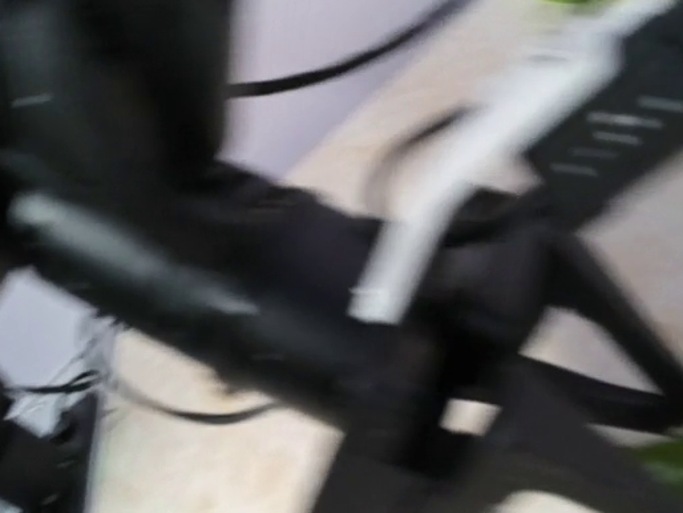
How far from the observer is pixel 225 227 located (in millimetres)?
162

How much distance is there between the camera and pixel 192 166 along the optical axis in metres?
0.150

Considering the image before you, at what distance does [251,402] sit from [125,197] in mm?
279

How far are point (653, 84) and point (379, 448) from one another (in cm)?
8.7

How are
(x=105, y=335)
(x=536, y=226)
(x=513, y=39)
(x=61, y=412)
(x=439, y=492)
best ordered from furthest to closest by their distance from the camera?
(x=105, y=335) → (x=61, y=412) → (x=513, y=39) → (x=536, y=226) → (x=439, y=492)

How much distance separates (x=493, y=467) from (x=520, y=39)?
40.8cm

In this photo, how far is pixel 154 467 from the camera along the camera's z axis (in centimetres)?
43.7

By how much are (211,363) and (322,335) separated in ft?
0.105

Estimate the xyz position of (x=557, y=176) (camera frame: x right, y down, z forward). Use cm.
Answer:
(4.2, -1.6, 12.7)

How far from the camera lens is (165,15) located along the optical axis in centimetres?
11.8

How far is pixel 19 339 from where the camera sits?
68.7cm

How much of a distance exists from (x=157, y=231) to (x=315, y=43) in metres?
0.488

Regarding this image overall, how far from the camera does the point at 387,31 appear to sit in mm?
613

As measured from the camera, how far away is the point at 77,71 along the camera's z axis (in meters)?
0.118

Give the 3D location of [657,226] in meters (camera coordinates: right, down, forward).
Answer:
(0.133, -0.013, 0.270)

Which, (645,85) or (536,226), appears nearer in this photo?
(645,85)

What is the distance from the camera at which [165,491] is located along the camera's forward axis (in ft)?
1.339

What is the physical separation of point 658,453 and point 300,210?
0.406 ft

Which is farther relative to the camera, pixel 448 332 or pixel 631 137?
pixel 448 332

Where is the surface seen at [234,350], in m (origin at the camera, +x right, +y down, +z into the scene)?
(-0.026, 0.023, 0.163)

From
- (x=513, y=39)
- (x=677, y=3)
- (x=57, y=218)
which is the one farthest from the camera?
(x=513, y=39)

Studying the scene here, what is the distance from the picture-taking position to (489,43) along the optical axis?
501mm

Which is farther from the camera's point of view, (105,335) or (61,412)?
(105,335)
